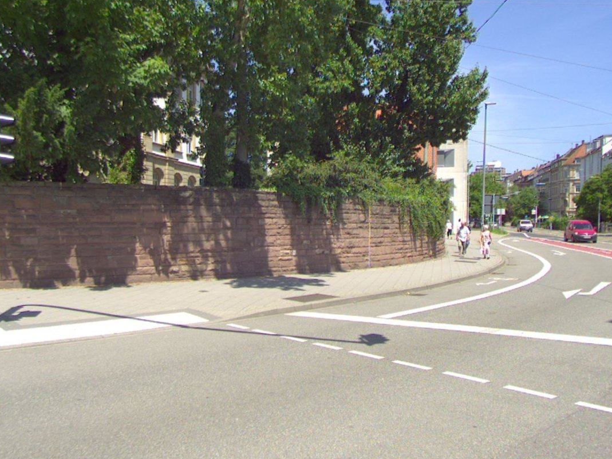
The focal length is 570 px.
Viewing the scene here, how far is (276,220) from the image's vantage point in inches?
636

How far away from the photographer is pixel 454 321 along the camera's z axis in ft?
31.2

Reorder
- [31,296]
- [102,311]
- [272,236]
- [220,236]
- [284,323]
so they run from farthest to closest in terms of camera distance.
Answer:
[272,236] > [220,236] > [31,296] > [102,311] > [284,323]

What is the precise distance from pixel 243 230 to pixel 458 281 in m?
6.48

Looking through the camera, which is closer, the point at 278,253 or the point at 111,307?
the point at 111,307

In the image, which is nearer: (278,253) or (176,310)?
(176,310)

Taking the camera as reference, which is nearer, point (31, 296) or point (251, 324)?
point (251, 324)

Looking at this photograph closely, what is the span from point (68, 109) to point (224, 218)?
4.88 m

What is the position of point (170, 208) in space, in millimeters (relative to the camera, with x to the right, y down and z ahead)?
(-3415, -504, 14077)

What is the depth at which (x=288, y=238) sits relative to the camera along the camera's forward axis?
54.1 feet

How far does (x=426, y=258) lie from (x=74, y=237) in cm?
1514

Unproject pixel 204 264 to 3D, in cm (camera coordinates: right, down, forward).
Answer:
(-268, 88, 1467)

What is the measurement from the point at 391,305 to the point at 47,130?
26.3 ft

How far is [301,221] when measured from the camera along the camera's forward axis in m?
16.8

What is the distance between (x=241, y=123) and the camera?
15348mm

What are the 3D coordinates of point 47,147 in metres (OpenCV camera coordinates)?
(-5.46, -1.68, 11.66)

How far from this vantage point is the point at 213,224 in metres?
14.8

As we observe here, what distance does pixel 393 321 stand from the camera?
948cm

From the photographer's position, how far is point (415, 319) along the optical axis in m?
9.62

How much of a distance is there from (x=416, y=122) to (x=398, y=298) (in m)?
19.1

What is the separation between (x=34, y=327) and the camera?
834cm

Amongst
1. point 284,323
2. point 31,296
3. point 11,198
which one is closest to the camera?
point 284,323

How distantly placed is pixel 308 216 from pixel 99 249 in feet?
20.8
